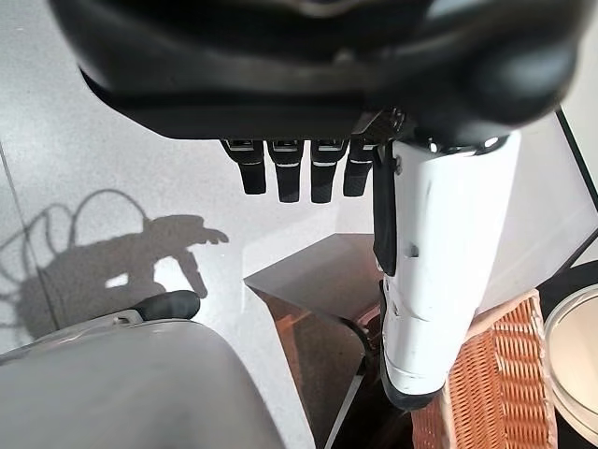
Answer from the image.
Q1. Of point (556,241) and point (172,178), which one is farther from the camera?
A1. Point (556,241)

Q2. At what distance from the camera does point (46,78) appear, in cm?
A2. 51 cm

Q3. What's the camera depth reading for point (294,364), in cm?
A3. 64 cm

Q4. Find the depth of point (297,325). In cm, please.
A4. 65 cm

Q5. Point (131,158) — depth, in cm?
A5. 55 cm

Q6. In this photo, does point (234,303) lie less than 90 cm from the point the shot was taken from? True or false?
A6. True

